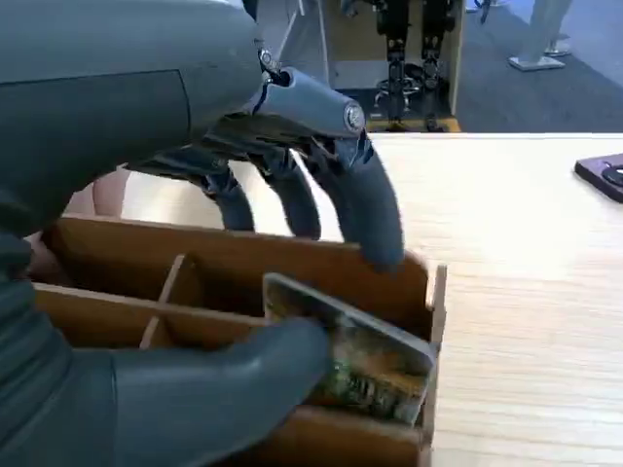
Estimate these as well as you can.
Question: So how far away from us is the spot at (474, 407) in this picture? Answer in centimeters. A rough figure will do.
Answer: Roughly 24 centimeters from the viewpoint.

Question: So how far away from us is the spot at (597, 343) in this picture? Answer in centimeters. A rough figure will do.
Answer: Roughly 26 centimeters from the viewpoint.

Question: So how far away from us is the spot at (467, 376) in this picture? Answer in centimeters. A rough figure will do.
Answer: Roughly 25 centimeters from the viewpoint.

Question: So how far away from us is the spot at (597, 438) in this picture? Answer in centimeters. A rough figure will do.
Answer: Roughly 22 centimeters from the viewpoint.

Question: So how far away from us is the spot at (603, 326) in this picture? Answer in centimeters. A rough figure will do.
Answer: Roughly 28 centimeters from the viewpoint.

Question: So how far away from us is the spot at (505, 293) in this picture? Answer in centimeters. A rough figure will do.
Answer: Roughly 31 centimeters from the viewpoint.

